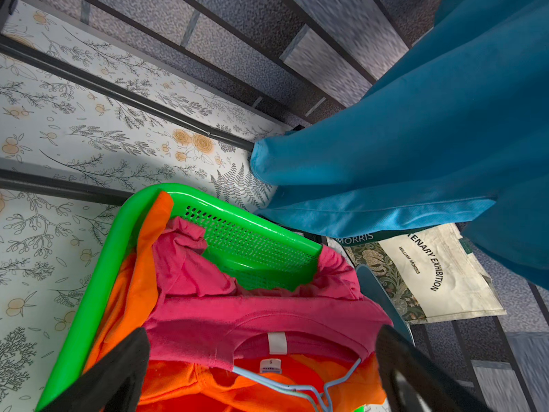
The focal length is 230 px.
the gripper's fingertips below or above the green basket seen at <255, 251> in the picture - below
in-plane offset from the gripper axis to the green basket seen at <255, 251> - left 0.7 cm / down 14.3 cm
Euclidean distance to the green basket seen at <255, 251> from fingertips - 27.9 cm
